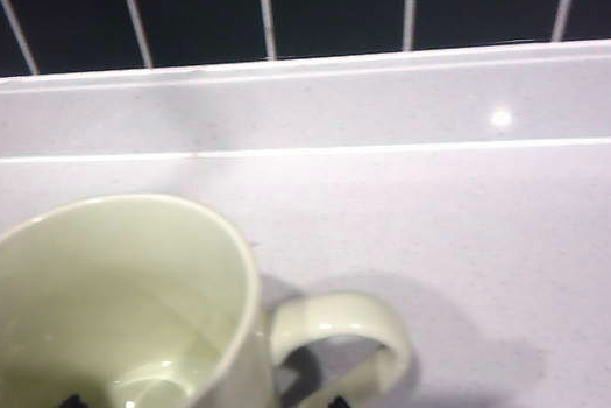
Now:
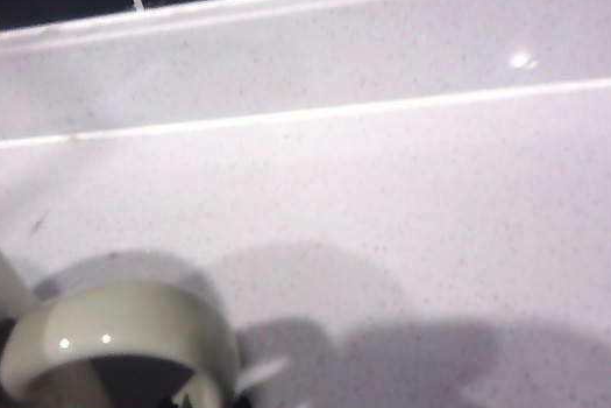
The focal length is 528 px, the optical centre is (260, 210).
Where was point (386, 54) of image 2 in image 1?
[460, 107]
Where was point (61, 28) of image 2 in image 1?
[207, 70]
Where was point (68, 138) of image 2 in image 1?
[191, 155]
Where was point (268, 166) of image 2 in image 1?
[365, 185]
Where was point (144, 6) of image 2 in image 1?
[276, 58]
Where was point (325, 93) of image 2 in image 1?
[407, 133]
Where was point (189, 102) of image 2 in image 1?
[298, 132]
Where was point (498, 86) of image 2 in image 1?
[541, 137]
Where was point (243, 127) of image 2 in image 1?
[339, 155]
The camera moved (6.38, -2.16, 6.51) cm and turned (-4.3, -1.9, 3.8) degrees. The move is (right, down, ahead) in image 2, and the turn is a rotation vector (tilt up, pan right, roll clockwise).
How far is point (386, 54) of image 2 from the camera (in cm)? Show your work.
Match in image 1: (460, 107)
Lens distortion: small
With the camera's turn undone = (460, 107) rotated by (4.3, 1.9, -3.8) degrees = (475, 49)
Parallax in x = 475 − 386 = 89 px
Pixels from centre = 475 − 260 = 215 px
Depth = (focal length × move right − pixels from centre × move ahead) ÷ parallax = (528 × 6.38 − 215 × 6.51) ÷ 89 = (3368.64 − 1399.65) ÷ 89 = 1968.99 ÷ 89 = 22.1 cm
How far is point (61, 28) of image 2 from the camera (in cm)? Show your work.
Match in image 1: (207, 70)
Lens distortion: small
With the camera's turn undone = (207, 70) rotated by (4.3, 1.9, -3.8) degrees = (213, 31)
Parallax in x = 213 − 61 = 152 px
Pixels from centre = 213 − 260 = -47 px
Depth = (focal length × move right − pixels from centre × move ahead) ÷ parallax = (528 × 6.38 − (-47) × 6.51) ÷ 152 = (3368.64 − (-305.97)) ÷ 152 = 3674.61 ÷ 152 = 24.2 cm
